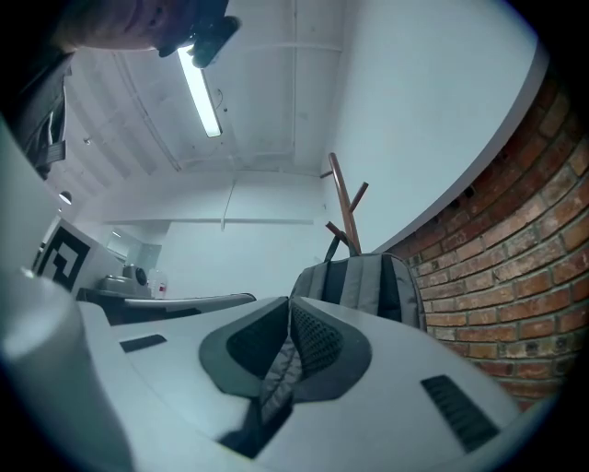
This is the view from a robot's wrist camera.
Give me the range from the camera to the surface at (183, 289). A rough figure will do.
I'd estimate 142 cm.
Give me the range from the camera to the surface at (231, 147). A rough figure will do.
I'd estimate 207 cm.
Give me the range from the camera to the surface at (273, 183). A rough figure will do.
I'd estimate 214 cm.
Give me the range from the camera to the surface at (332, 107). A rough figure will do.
I'd estimate 130 cm.
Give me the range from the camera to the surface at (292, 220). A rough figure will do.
I'd estimate 185 cm.
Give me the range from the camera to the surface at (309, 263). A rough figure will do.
I'd estimate 161 cm.
